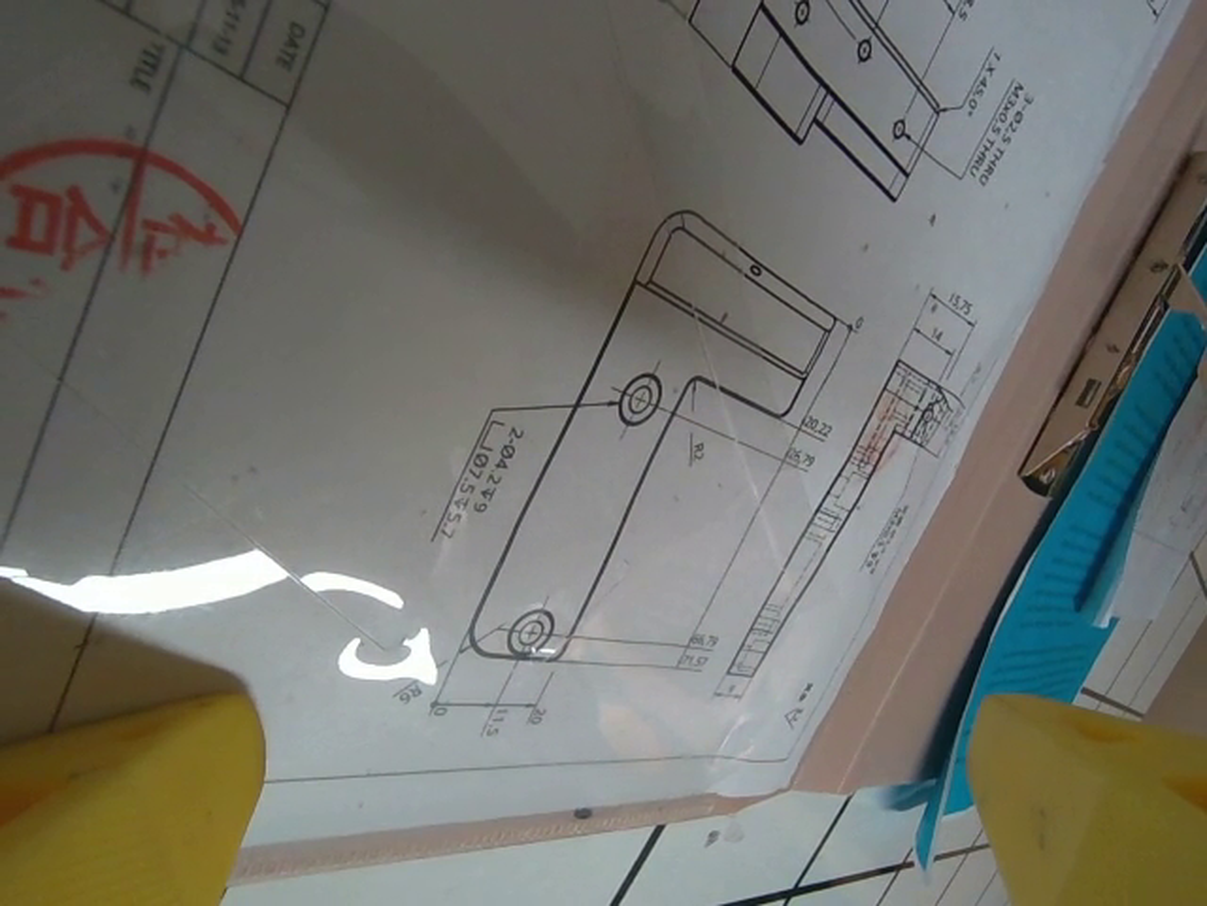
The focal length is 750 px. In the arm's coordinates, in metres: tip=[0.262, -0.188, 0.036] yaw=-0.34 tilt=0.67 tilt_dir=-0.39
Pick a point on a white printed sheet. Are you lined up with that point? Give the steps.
White printed sheet: at (566, 378)
Going straight down, the gripper lands at: (504, 623)
Gap right in the image: about 0.012 m
Gap up in the image: about 0.036 m
Image right, in the arm's axes = (cos(yaw), sin(yaw)) = (cos(-0.34), sin(-0.34)) = (0.943, -0.333)
Image up, in the arm's axes = (-sin(yaw), cos(yaw)) = (0.333, 0.943)
Move = gap right * image right + gap up * image up = 0.012 * (0.943, -0.333) + 0.036 * (0.333, 0.943) = (0.023, 0.030) m
Target = tip + move = (0.262, -0.188) + (0.023, 0.030) = (0.285, -0.158) m
Distance to move = sqrt(0.023^2 + 0.030^2) = 0.038 m
Lined up (within 0.02 m)? 0.038 >= 0.02, so no
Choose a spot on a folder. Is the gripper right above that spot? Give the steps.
Folder: at (981, 548)
Going straight down, the gripper lands at: (504, 623)
Gap right in the image: about 0.152 m
Gap up in the image: about -0.050 m, after correcting for the viewing angle (in raw pixels, the point is above the landing spot)
Image right, in the arm's axes = (cos(yaw), sin(yaw)) = (cos(-0.34), sin(-0.34)) = (0.943, -0.333)
Image up, in the arm's axes = (-sin(yaw), cos(yaw)) = (0.333, 0.943)
Move = gap right * image right + gap up * image up = 0.152 * (0.943, -0.333) + (-0.050) * (0.333, 0.943) = (0.127, -0.098) m
Target = tip + move = (0.262, -0.188) + (0.127, -0.098) = (0.389, -0.286) m
Distance to move = sqrt(0.127^2 + (-0.098)^2) = 0.160 m
Lined up (within 0.02 m)? 0.160 >= 0.02, so no
